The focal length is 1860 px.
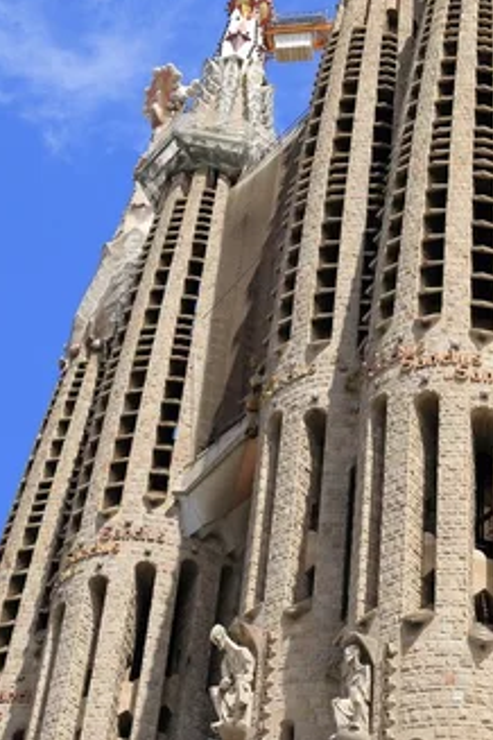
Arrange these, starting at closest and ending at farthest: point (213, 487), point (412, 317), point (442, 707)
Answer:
point (442, 707), point (412, 317), point (213, 487)

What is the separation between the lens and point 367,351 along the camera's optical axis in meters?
30.4

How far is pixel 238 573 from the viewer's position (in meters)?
35.8

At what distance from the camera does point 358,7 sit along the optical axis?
139 feet

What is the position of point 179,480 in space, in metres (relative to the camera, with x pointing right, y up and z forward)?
(-1.30, -2.17, 36.50)

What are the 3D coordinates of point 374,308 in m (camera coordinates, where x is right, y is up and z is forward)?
(2.12, 1.01, 30.86)

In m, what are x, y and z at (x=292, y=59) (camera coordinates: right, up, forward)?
(1.54, 10.31, 61.87)

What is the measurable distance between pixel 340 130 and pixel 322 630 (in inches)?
533

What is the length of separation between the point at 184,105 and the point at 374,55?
41.7 feet

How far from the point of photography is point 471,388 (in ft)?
92.9

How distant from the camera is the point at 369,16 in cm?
4199

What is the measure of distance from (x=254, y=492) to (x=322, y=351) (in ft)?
8.90

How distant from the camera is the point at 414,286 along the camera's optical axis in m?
30.2

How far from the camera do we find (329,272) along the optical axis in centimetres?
3420

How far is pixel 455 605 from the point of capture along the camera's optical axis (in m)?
25.6

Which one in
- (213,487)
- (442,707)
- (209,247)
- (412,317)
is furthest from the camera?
(209,247)

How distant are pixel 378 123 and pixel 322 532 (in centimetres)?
1171

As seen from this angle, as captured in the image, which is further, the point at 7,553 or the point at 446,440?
the point at 7,553

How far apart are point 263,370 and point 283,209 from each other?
6896 mm

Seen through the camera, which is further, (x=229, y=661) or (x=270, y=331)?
(x=270, y=331)

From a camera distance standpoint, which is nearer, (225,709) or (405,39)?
(225,709)

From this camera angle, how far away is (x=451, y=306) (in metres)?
29.5

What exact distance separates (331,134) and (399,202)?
558cm
